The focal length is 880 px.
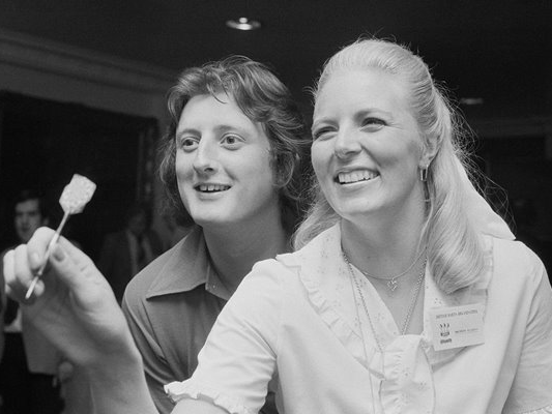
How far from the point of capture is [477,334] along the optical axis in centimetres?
165

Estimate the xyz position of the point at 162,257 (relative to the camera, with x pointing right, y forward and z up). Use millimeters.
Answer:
(-298, 2292, -131)

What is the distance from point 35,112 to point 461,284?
582cm

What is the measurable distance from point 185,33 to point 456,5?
81.4 inches

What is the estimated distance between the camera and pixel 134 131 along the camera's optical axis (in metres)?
7.99

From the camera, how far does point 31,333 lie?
4.61 metres

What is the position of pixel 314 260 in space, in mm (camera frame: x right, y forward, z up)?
(76, 1733, -106)

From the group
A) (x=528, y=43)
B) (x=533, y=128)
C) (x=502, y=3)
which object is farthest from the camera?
(x=533, y=128)

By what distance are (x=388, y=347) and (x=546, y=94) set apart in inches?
318

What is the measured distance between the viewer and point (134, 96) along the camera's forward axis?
26.7 ft

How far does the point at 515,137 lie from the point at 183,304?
9.71m

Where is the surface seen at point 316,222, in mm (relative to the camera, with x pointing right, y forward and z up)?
(88, 1900, -33)

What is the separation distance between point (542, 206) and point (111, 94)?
5.08 metres

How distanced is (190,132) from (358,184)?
64 centimetres

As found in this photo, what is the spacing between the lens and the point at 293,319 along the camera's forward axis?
1617 millimetres

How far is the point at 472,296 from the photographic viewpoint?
5.65 ft

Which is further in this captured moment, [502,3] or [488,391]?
[502,3]

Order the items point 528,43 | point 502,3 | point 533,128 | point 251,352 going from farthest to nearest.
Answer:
point 533,128, point 528,43, point 502,3, point 251,352

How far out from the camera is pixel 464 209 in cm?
182

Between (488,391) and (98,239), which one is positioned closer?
(488,391)

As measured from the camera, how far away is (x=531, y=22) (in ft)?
20.1

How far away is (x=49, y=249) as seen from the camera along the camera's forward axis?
1.05 meters
